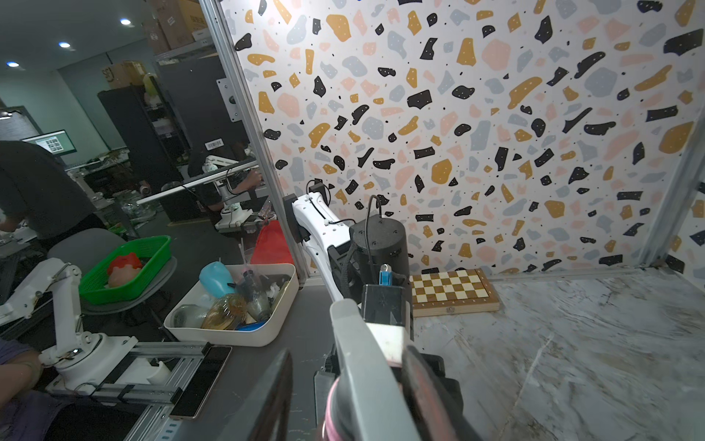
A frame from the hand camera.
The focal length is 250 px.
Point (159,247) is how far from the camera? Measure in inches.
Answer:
approx. 49.5 inches
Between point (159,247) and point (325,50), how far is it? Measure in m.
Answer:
approx. 1.235 metres
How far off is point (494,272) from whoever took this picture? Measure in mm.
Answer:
approx. 792 millimetres
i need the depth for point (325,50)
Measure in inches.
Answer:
approx. 23.1 inches
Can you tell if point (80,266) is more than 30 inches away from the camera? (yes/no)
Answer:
yes
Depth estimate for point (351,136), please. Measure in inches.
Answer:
approx. 26.3 inches
